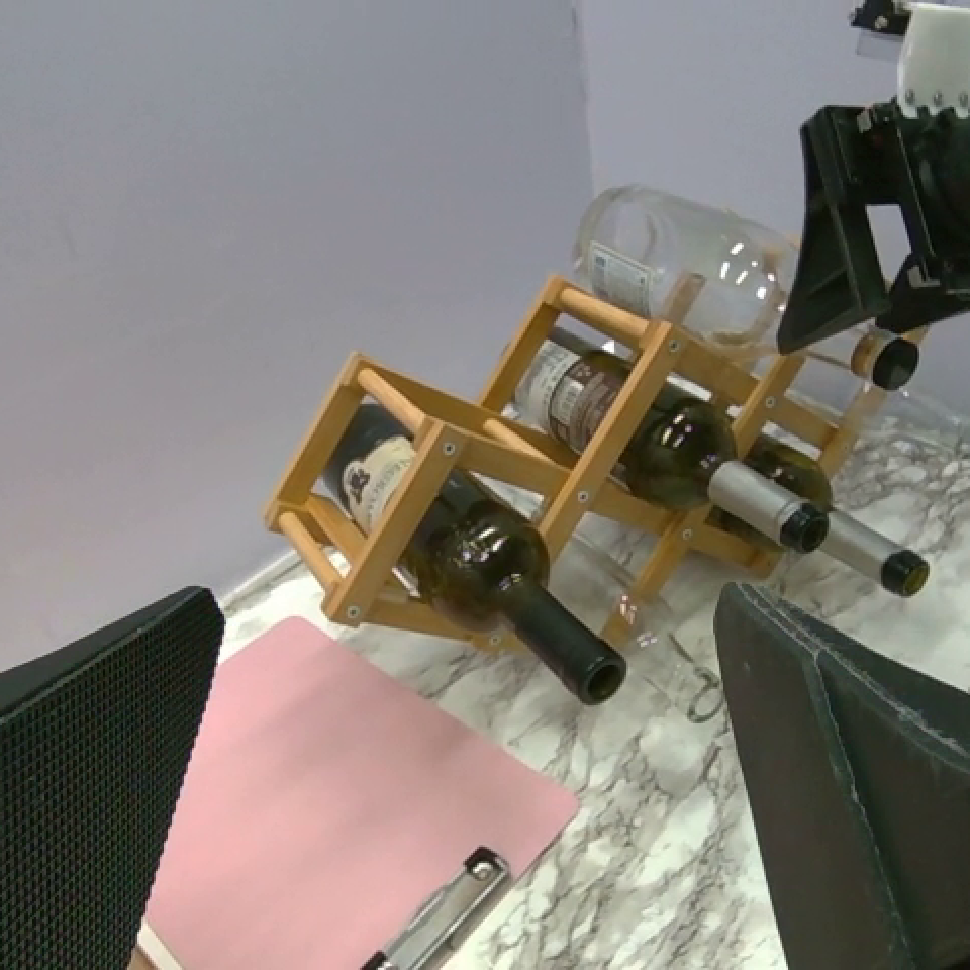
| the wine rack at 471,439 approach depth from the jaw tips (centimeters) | 25.0 |
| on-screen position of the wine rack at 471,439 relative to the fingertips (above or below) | above |
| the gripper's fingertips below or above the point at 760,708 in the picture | above |
